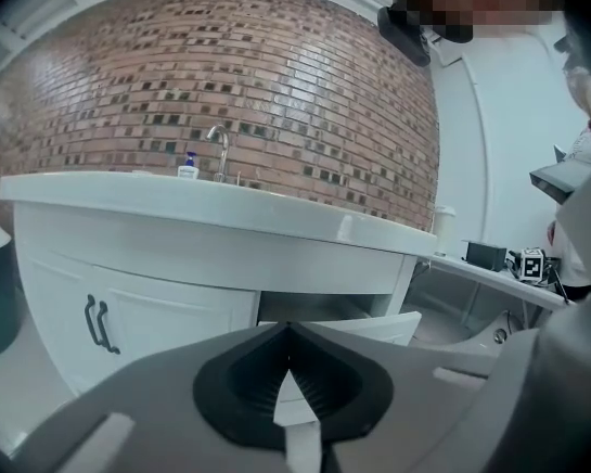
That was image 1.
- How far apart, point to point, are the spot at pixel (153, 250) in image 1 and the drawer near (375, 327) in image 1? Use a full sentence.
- The 3D distance between the spot at pixel (153, 250) in image 1 and the drawer near (375, 327) in image 1 comes to 323 millimetres.
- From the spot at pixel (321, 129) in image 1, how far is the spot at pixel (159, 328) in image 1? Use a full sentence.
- The segment joining the spot at pixel (321, 129) in image 1 and the spot at pixel (159, 328) in image 1 has a length of 894 millimetres.
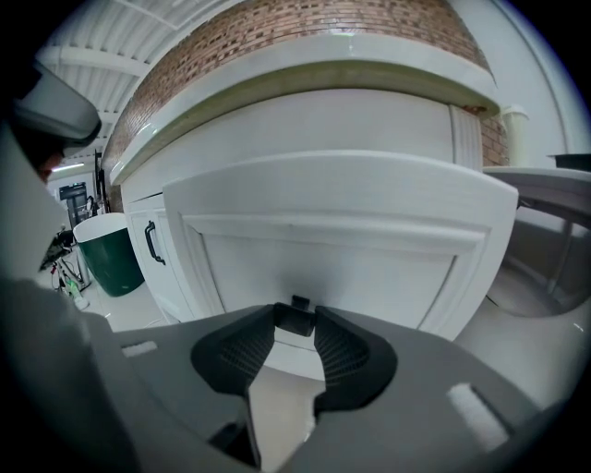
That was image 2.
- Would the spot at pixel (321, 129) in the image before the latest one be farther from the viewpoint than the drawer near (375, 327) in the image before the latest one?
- yes
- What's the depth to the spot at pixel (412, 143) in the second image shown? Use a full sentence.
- The spot at pixel (412, 143) in the second image shown is at a depth of 95 millimetres.
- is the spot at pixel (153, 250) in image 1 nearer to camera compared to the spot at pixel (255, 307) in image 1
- yes
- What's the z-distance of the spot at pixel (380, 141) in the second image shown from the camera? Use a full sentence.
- The camera is separated from the spot at pixel (380, 141) in the second image shown by 105 millimetres.
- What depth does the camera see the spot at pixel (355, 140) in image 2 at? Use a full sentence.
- Measured from the camera, the spot at pixel (355, 140) in image 2 is 111 millimetres away.
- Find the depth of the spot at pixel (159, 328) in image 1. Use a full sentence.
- The spot at pixel (159, 328) in image 1 sits 200 millimetres from the camera.
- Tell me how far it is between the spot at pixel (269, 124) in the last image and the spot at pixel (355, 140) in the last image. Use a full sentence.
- The segment joining the spot at pixel (269, 124) in the last image and the spot at pixel (355, 140) in the last image has a length of 90 millimetres.
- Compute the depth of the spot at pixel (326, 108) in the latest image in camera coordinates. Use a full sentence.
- Measured from the camera, the spot at pixel (326, 108) in the latest image is 106 millimetres away.
